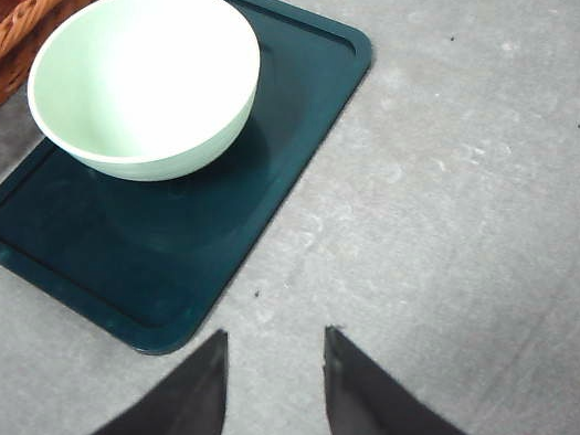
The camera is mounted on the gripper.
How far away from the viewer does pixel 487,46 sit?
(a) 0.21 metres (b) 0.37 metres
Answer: (b) 0.37 metres
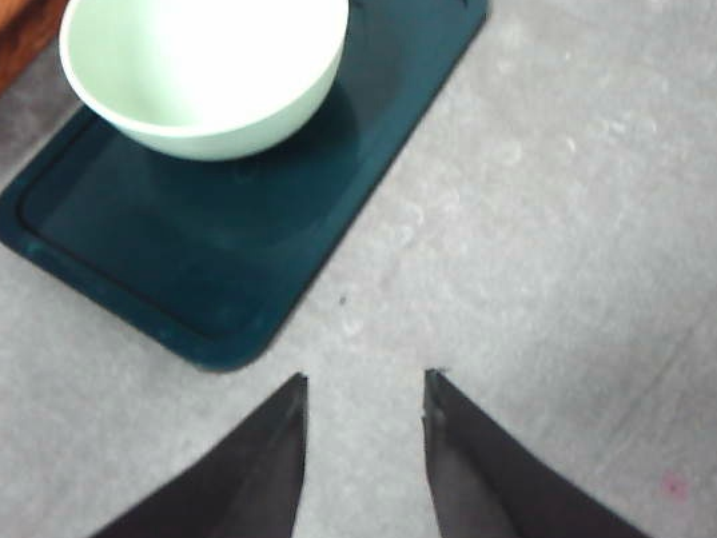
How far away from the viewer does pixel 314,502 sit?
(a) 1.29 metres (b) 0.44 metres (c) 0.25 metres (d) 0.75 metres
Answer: (c) 0.25 metres
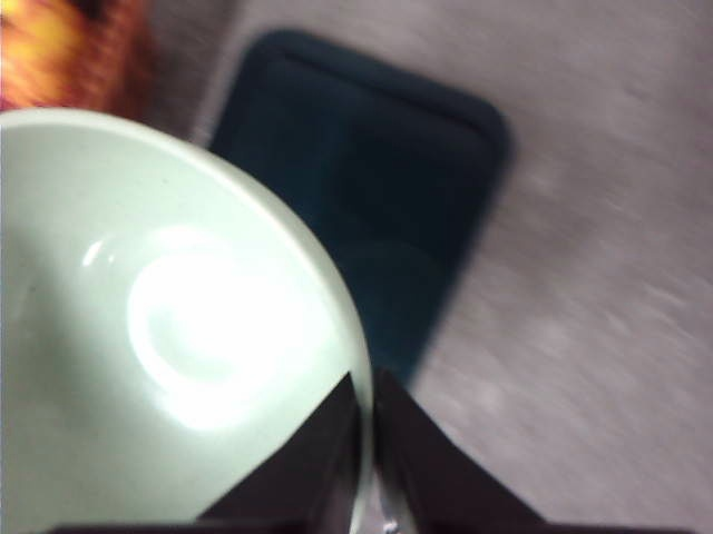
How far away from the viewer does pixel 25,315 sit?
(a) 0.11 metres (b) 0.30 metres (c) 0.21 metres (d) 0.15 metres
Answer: (d) 0.15 metres
